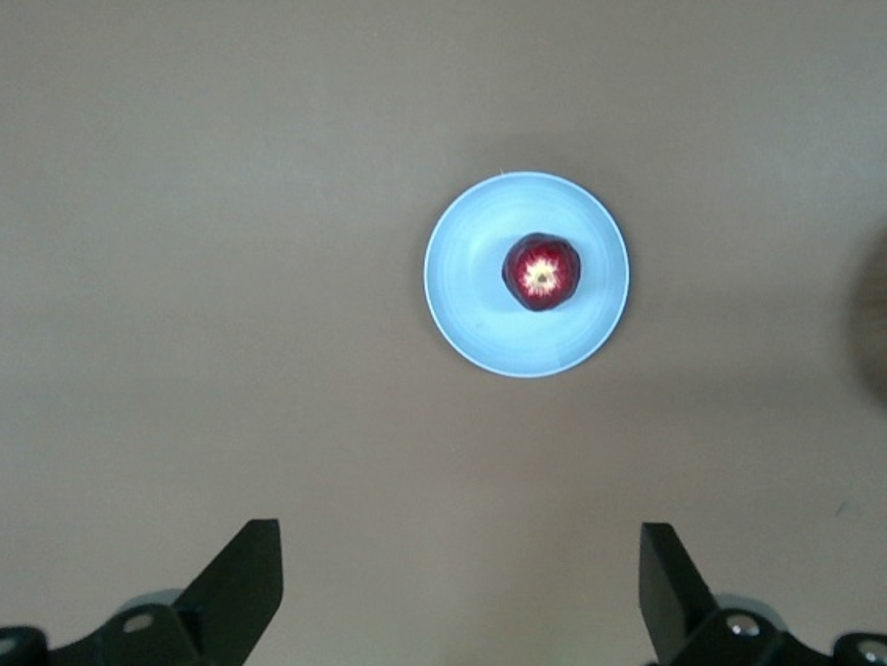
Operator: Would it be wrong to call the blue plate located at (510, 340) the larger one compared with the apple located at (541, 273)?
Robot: no
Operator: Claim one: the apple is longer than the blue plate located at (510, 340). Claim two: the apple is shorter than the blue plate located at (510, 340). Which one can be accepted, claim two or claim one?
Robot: claim two
